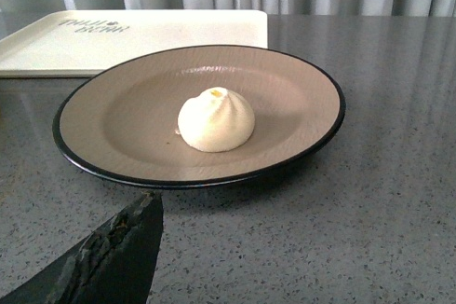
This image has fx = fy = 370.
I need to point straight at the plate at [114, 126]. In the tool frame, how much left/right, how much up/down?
The gripper should go 13.9 centimetres left and 8.5 centimetres down.
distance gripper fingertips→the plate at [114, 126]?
The plate at [114, 126] is 24.3 centimetres away.
